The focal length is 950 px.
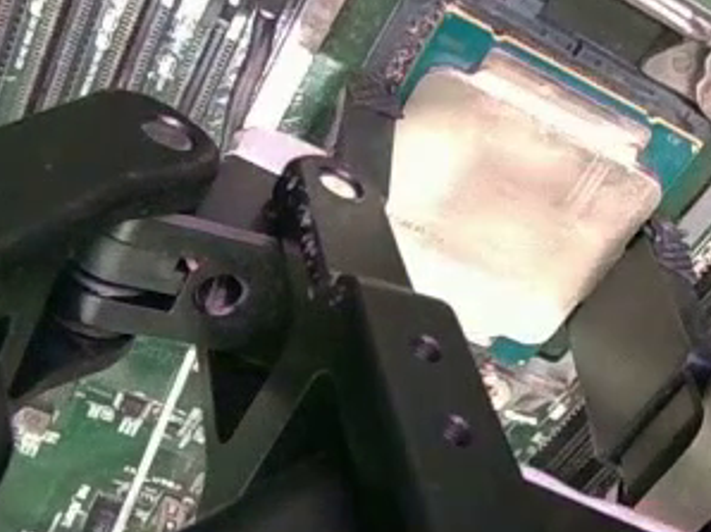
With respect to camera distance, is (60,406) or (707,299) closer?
(707,299)

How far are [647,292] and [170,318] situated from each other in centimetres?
7.1

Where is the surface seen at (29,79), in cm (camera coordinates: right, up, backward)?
(-5.0, 2.9, -14.9)

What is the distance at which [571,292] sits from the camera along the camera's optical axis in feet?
0.499

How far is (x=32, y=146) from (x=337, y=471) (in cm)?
4.3

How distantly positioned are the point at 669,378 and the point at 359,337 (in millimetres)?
58

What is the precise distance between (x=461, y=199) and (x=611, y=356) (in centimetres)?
3.3

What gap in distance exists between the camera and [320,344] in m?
0.092

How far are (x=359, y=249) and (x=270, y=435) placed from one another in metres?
0.022

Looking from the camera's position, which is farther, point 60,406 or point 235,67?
point 60,406

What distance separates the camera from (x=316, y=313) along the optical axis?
3.75 inches

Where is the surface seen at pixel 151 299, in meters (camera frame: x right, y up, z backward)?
(-0.021, -0.004, -0.103)

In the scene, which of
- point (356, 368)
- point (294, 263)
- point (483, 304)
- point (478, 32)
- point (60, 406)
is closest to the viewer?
point (356, 368)

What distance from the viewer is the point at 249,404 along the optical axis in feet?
0.347

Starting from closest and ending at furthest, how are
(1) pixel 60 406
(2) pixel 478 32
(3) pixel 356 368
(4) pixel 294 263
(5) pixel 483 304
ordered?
1. (3) pixel 356 368
2. (4) pixel 294 263
3. (2) pixel 478 32
4. (5) pixel 483 304
5. (1) pixel 60 406

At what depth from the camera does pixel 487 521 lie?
0.070 metres

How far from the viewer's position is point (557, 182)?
139 mm

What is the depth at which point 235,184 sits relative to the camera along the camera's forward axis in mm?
115

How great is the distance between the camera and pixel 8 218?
8.3cm

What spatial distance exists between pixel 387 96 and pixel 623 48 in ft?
0.118

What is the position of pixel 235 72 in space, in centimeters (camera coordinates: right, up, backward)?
(-1.8, 2.9, -14.6)

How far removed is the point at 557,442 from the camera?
188mm
